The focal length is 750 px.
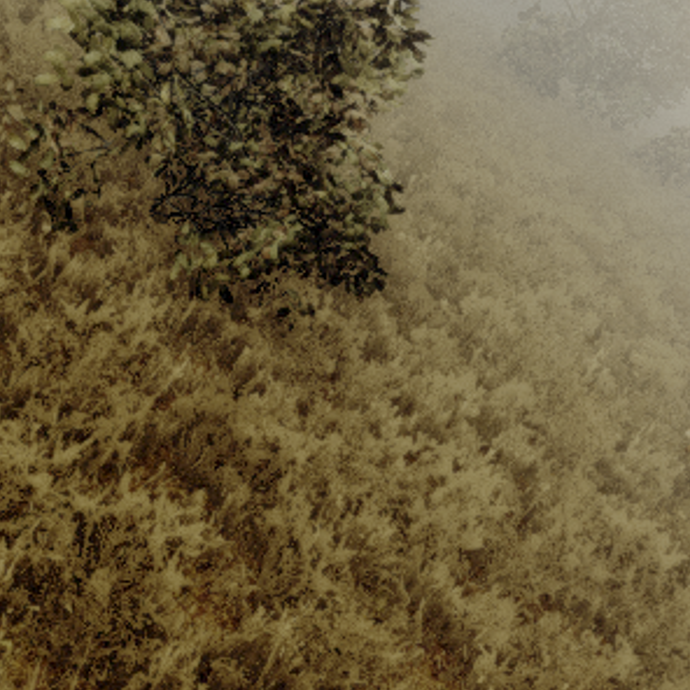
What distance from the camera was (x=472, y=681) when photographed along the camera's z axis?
4.39 meters

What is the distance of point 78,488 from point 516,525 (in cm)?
314

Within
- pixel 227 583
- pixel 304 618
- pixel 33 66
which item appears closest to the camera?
pixel 304 618

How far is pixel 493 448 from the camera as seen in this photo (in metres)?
6.21

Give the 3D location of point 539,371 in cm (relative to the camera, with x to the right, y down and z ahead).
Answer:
(181, 21, 694)

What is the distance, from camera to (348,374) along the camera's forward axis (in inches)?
231

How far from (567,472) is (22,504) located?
4096mm

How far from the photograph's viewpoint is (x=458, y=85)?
54.3ft

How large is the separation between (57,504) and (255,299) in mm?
2466

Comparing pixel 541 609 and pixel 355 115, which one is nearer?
pixel 355 115

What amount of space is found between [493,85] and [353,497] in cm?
1725

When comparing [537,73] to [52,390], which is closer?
[52,390]

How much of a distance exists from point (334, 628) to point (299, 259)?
254cm

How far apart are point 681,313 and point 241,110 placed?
30.7 ft

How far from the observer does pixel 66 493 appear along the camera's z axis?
3.84m

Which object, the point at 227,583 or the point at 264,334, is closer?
the point at 227,583

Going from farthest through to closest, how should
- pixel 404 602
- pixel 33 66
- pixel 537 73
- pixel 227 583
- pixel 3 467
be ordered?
1. pixel 537 73
2. pixel 33 66
3. pixel 404 602
4. pixel 227 583
5. pixel 3 467

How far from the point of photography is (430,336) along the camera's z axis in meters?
6.67

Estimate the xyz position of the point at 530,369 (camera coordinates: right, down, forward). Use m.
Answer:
(1.74, 0.19, 7.01)

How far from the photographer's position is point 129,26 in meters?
4.26

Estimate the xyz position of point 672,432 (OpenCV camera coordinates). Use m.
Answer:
(3.49, 0.87, 7.99)

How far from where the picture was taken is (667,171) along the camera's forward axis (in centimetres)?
2298

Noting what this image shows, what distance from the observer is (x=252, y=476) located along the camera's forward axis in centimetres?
490
